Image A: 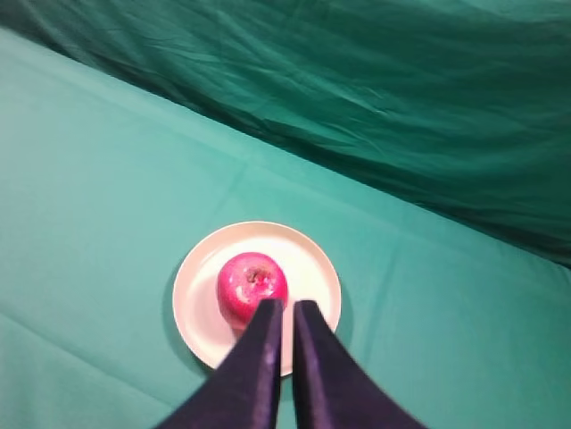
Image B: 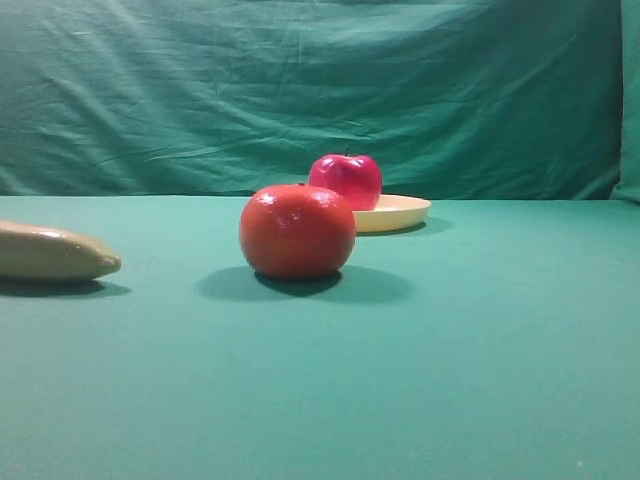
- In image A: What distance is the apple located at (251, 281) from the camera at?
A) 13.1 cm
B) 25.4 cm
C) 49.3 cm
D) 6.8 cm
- C) 49.3 cm
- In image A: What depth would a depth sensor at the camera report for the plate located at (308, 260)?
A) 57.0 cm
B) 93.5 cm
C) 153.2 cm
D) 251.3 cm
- A) 57.0 cm
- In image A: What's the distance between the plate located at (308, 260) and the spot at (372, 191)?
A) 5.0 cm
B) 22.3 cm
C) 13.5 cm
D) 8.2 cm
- C) 13.5 cm
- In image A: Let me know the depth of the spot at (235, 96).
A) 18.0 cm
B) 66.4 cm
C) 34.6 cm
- B) 66.4 cm
